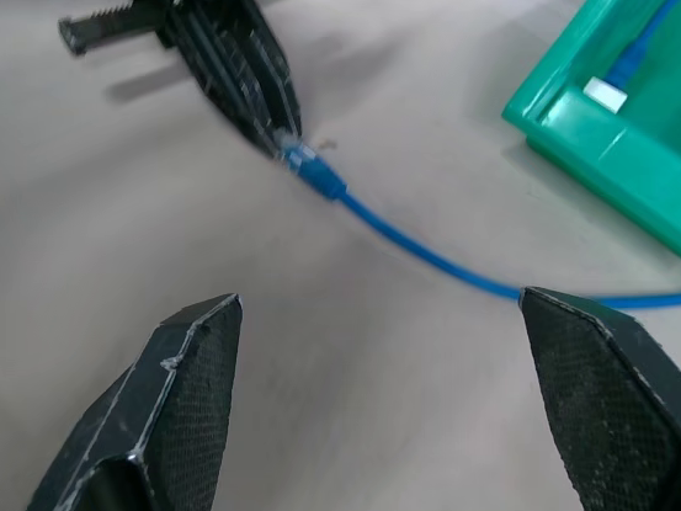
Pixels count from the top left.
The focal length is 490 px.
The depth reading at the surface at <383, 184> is 21.4 cm.
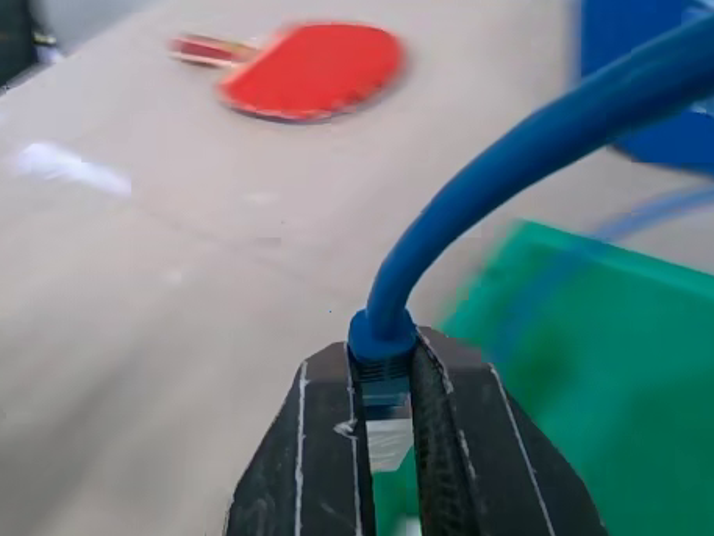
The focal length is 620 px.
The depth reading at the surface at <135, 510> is 27.6 cm.
